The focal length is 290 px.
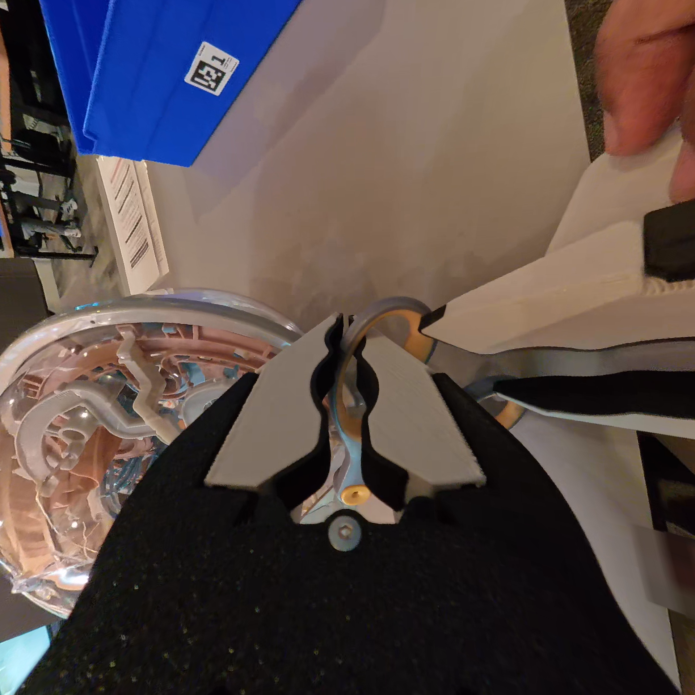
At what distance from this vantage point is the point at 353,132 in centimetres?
20.2

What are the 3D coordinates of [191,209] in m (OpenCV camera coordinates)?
(-0.197, -0.175, 0.369)

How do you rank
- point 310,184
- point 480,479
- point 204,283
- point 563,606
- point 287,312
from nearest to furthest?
point 563,606, point 480,479, point 310,184, point 287,312, point 204,283

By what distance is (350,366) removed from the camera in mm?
155

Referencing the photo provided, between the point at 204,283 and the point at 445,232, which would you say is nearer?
the point at 445,232

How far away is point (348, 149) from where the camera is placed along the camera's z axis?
207mm

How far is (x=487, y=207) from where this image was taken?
0.515 ft

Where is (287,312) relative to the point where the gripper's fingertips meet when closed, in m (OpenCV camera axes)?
(-0.058, -0.019, 0.129)

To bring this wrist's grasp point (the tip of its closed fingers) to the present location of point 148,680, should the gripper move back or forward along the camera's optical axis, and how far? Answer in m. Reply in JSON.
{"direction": "back", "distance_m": 0.115}

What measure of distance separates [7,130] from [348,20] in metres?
2.576

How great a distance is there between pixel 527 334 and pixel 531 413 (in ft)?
0.359

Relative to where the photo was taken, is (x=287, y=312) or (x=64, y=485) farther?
(x=287, y=312)

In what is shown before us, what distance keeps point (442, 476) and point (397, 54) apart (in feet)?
0.757

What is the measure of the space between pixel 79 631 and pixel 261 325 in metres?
0.114

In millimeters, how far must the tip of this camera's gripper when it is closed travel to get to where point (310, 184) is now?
147

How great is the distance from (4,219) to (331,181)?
4100 millimetres

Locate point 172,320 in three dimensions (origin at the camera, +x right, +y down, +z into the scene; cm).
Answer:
(-8.1, -1.3, 13.6)

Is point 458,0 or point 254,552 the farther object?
point 458,0

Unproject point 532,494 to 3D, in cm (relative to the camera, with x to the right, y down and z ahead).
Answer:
(3.9, 3.1, 6.2)

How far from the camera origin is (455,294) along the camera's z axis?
0.576 feet

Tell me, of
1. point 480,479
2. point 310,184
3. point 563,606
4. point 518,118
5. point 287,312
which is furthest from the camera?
point 287,312

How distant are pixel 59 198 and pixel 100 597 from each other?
5811 millimetres

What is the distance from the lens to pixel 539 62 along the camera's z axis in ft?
0.439

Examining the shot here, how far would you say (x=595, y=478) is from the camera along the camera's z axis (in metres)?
0.147

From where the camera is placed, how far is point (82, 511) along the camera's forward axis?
165mm

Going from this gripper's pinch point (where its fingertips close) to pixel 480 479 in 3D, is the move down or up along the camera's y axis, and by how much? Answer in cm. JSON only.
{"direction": "down", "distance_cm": 4.4}

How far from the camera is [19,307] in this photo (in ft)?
1.092
